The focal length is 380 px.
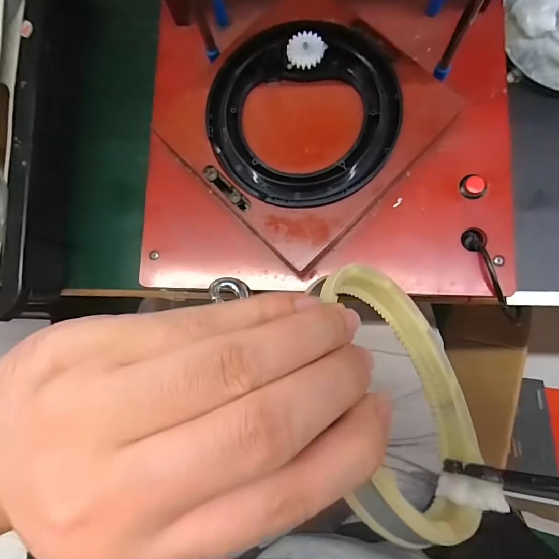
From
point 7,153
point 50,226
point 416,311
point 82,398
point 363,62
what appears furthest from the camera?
point 50,226

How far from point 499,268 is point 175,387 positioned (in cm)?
25.6

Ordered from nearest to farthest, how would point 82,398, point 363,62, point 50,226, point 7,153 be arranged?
point 82,398, point 363,62, point 7,153, point 50,226

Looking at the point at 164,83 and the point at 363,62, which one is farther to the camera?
the point at 164,83

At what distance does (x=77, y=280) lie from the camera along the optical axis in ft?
1.16

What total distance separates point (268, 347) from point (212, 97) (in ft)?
0.73

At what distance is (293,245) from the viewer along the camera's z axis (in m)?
0.26

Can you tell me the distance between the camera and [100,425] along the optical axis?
0.315 ft

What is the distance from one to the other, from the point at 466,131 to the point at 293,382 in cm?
26.5

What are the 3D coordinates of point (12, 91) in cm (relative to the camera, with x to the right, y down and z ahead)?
(-21.2, -14.9, 29.9)

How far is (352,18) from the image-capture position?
27.4 centimetres

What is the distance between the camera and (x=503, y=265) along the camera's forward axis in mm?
273

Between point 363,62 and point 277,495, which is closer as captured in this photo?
point 277,495

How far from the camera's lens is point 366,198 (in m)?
0.26

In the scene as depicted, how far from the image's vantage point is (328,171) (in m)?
0.26

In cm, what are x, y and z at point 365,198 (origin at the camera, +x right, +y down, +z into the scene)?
(5.9, -5.5, 25.8)

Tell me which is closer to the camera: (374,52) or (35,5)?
(374,52)

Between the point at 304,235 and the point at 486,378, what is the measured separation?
0.64 m

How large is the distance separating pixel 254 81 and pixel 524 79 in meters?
0.24

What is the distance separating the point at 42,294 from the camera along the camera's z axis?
33.0cm

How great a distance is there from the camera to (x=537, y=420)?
793 millimetres

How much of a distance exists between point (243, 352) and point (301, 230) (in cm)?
16.3

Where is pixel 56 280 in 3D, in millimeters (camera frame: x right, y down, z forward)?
(-201, 1, 340)
